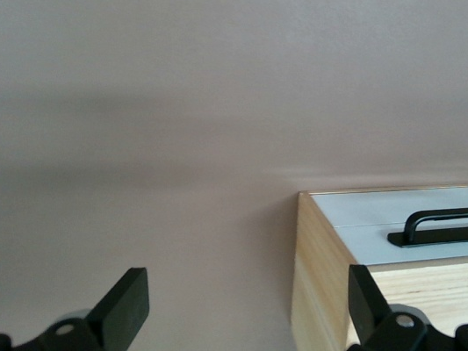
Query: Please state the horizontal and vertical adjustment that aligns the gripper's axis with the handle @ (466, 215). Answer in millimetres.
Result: Go 233 mm right and 38 mm down.
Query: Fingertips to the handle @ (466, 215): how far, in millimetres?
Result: Estimated at 322 mm.
